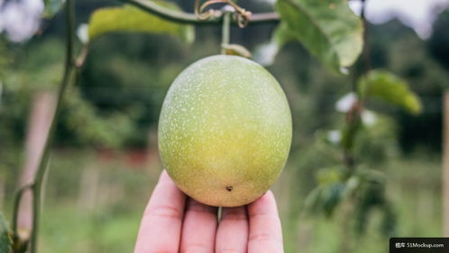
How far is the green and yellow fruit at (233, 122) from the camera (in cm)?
24.7
